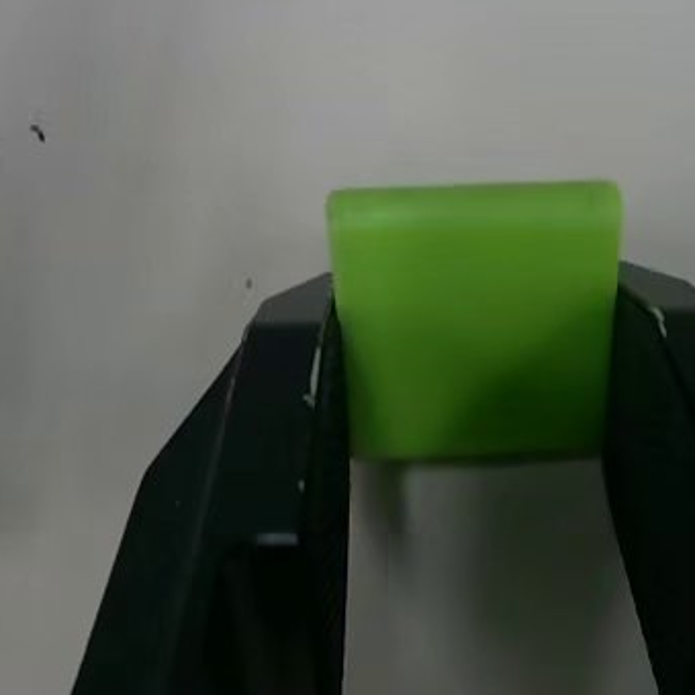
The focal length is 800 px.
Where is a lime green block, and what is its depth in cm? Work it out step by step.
Pixel: (473, 289)
Endpoints: (343, 325), (612, 318)
Apparent span = sqrt((612 - 343)**2 + (325 - 318)**2) = 269 px
Physical span ~ 2.8 cm
Depth = focal length * physical span / apparent span = 800 * 2.8 / 269 = 8.3 cm
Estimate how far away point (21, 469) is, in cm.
10.3
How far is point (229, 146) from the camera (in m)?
0.123
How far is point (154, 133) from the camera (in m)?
0.127
